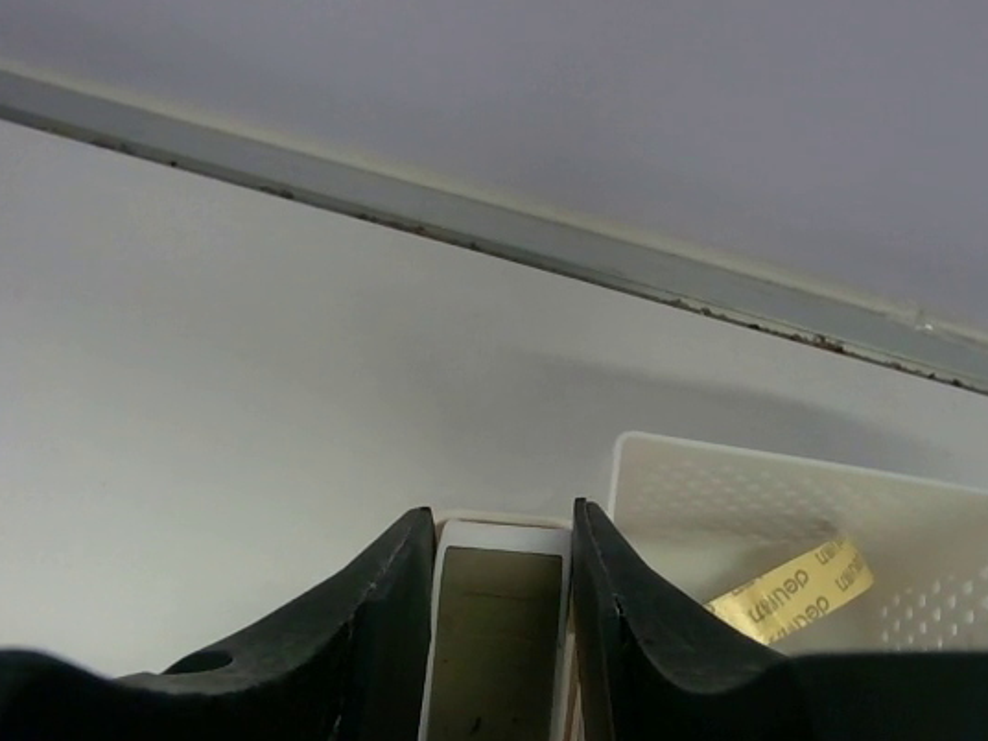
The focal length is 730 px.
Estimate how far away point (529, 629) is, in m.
0.14
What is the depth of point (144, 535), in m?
0.29
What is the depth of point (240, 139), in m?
0.38
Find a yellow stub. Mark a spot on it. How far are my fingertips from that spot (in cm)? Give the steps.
Where the fingertips would meet: pixel (503, 522), depth ~ 14.9 cm
Yellow stub: pixel (806, 588), depth ~ 21.6 cm
Forward = object depth - fingertip depth = 21.6 - 14.9 = 6.7 cm
Right of the fingertips ~ 8.8 cm
Down from the fingertips ~ 2.9 cm
Total distance = sqrt(forward**2 + right**2 + down**2) = sqrt(6.7**2 + 8.8**2 + 2.9**2) = 11.4 cm
